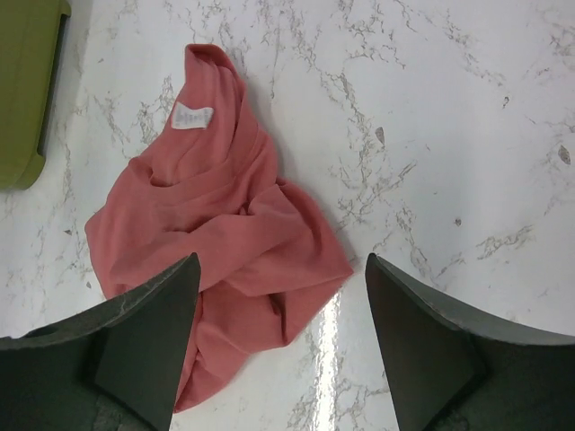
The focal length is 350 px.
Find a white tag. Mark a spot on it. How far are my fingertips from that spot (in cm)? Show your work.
Where the fingertips would meet: pixel (281, 265), depth: about 14.9 cm
White tag: pixel (184, 117), depth: about 29.7 cm
Forward = object depth - fingertip depth = 29.7 - 14.9 = 14.8 cm
Right of the fingertips: about -8.4 cm
Down from the fingertips: about -10.5 cm
Straight-line distance = sqrt(forward^2 + right^2 + down^2) = sqrt(14.8^2 + (-8.4)^2 + (-10.5)^2) = 20.0 cm
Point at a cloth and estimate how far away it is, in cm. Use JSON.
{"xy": [204, 192], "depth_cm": 28.4}
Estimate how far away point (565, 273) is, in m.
0.226
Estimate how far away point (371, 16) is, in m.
0.320
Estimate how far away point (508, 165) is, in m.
0.251
